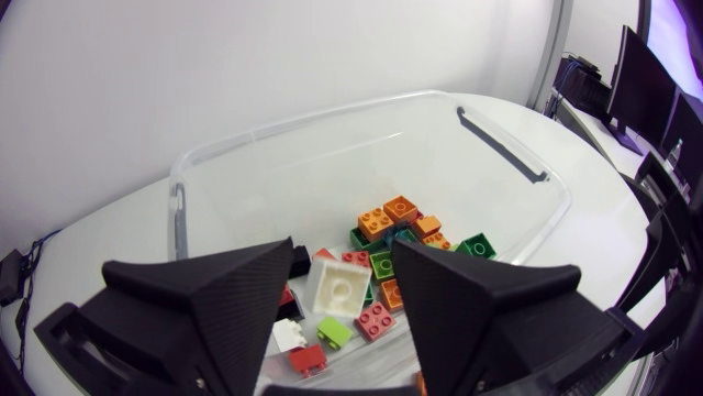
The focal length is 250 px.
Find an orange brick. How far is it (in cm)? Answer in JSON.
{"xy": [375, 220], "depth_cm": 28.8}
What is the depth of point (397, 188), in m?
0.303
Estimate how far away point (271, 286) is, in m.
0.081
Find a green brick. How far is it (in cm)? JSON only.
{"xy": [335, 333], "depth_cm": 20.3}
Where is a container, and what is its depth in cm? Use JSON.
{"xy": [283, 180], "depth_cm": 22.5}
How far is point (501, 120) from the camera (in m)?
0.579
